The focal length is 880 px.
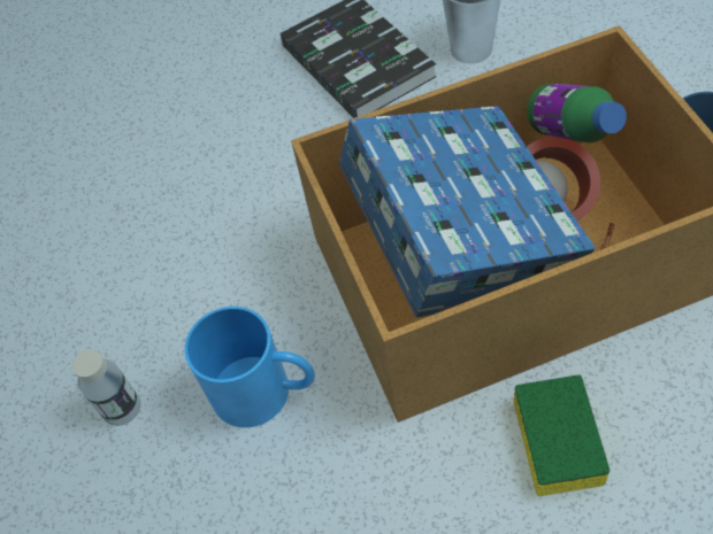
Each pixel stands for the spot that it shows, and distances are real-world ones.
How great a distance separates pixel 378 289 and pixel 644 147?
0.34 meters

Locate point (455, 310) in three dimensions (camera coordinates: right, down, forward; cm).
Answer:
(8.7, 3.8, 76.6)

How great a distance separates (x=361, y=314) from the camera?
0.85 m

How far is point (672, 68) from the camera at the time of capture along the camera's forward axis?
1.14 meters

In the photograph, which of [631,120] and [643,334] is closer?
[643,334]

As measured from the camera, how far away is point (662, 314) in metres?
0.93

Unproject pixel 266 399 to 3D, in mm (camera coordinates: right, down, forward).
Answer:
(-90, 133, 879)

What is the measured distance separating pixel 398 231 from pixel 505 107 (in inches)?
10.04

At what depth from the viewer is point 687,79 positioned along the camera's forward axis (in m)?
1.12

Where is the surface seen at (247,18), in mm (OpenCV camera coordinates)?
(-158, -361, 1280)

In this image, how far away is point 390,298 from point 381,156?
196mm

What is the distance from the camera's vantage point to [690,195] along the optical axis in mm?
916

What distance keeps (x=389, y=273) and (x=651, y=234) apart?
0.31 metres

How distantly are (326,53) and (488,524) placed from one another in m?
0.67

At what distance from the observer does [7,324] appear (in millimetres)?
1019

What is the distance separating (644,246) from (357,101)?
0.47 metres

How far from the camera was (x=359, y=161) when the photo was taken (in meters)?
0.86

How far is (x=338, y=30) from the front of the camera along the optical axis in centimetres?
121.0

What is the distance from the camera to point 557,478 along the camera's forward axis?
807 millimetres
